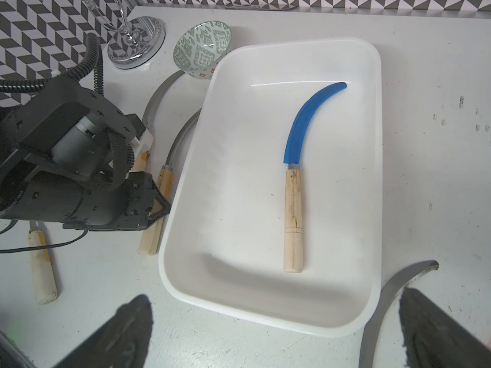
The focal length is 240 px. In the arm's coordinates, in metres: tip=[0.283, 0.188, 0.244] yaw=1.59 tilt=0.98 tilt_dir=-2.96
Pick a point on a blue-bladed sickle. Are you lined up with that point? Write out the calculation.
Blue-bladed sickle: at (294, 259)
Where the gripper would land, going straight down: (301, 305)
Offset right in the picture ≈ -0.005 m
Offset up in the picture ≈ 0.046 m
Picture right, in the arm's axes = (cos(yaw), sin(yaw)) = (cos(1.59), sin(1.59)) = (-0.019, 1.000)
Picture up, in the arm's axes = (-sin(yaw), cos(yaw)) = (-1.000, -0.019)
Move = offset right × picture right + offset up × picture up = -0.005 × (-0.019, 1.000) + 0.046 × (-1.000, -0.019) = (-0.046, -0.006) m
Goal = tip + move = (0.283, 0.188) + (-0.046, -0.006) = (0.237, 0.182) m
Distance to move = √((-0.046)² + (-0.006)²) = 0.046 m
Lined up (within 0.02 m)? 0.046 ≥ 0.02, so no
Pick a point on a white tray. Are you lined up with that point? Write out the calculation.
White tray: at (220, 259)
Where the gripper would land, going straight down: (301, 305)
Offset right in the picture ≈ -0.105 m
Offset up in the picture ≈ 0.049 m
Picture right, in the arm's axes = (cos(yaw), sin(yaw)) = (cos(1.59), sin(1.59)) = (-0.019, 1.000)
Picture up, in the arm's axes = (-sin(yaw), cos(yaw)) = (-1.000, -0.019)
Move = offset right × picture right + offset up × picture up = -0.105 × (-0.019, 1.000) + 0.049 × (-1.000, -0.019) = (-0.047, -0.106) m
Goal = tip + move = (0.283, 0.188) + (-0.047, -0.106) = (0.236, 0.082) m
Distance to move = √((-0.047)² + (-0.106)²) = 0.116 m
Lined up (within 0.02 m)? 0.116 ≥ 0.02, so no
